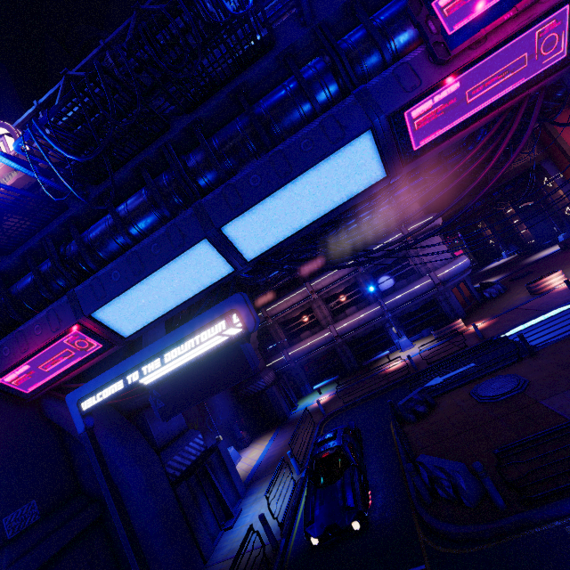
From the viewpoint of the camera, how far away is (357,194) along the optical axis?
7816 mm

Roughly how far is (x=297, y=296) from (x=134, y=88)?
62.7ft

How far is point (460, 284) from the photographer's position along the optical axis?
86.1ft

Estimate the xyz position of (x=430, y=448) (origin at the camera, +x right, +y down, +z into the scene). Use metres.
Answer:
(5.23, 5.87, 10.23)

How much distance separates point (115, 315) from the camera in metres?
8.97

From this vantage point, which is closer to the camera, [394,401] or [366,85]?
[366,85]

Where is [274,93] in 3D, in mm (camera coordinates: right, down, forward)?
(-275, -5161, 7664)

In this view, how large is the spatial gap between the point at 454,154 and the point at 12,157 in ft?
71.0

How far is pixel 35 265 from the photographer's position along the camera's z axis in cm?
930

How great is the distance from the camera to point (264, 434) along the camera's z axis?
2236 cm

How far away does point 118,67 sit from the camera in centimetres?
1461

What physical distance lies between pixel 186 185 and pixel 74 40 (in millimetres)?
44993

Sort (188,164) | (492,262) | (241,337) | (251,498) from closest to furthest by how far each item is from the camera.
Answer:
1. (241,337)
2. (188,164)
3. (251,498)
4. (492,262)

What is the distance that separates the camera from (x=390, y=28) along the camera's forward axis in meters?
6.89

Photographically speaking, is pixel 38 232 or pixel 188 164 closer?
pixel 188 164

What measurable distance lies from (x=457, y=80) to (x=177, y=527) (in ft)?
52.6

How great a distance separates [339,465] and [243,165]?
1019 centimetres

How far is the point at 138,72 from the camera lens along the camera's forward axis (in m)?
15.2

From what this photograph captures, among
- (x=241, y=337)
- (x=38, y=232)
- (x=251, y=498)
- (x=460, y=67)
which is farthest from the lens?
(x=251, y=498)

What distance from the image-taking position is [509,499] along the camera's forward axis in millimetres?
6883

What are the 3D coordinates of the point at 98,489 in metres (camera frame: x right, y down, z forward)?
(-6.95, 7.61, 10.61)

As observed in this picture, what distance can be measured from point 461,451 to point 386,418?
5683mm

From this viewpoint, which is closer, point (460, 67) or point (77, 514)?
point (460, 67)
